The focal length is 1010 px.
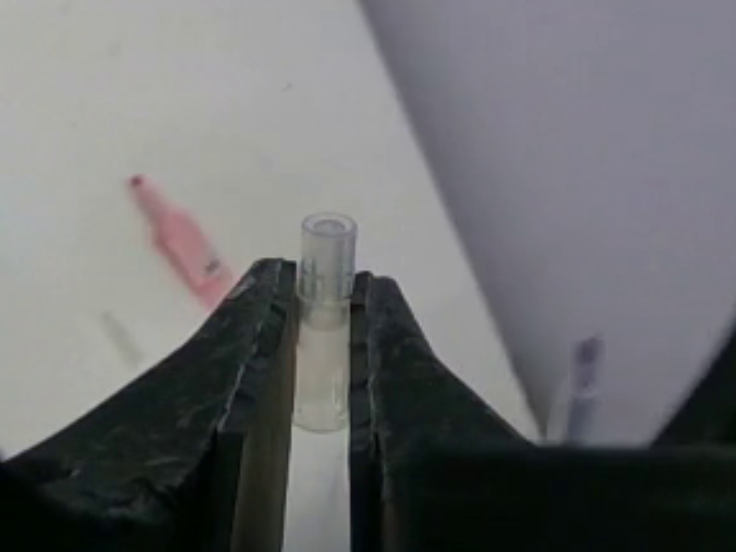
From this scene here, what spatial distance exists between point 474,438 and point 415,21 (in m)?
0.79

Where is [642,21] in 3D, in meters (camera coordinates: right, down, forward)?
(0.203, -0.188, 0.728)

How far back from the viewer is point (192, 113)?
25.14 inches

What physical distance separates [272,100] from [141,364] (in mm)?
231

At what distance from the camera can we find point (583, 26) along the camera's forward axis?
2.478ft

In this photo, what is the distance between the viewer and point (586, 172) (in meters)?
0.78

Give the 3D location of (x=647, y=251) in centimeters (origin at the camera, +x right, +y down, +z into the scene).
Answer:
(21.4, -1.9, 77.0)

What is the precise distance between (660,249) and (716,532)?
0.76 m

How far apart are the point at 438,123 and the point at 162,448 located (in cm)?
78.4

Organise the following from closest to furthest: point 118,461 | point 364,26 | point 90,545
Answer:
point 90,545, point 118,461, point 364,26

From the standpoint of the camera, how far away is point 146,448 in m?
0.08

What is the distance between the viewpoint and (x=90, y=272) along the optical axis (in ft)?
1.79

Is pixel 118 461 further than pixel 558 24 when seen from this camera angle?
No

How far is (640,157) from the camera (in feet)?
2.48

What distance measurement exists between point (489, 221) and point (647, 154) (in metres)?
0.15

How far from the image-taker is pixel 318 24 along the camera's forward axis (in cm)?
76.3

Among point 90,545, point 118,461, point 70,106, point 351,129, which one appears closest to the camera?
point 90,545

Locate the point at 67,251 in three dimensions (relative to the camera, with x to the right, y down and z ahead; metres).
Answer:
(-0.161, -0.014, 0.539)

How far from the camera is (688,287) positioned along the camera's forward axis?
0.76 metres

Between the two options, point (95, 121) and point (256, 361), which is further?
point (95, 121)

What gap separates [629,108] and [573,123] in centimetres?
4.7

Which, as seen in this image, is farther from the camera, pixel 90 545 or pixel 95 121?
pixel 95 121

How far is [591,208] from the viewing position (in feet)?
2.58
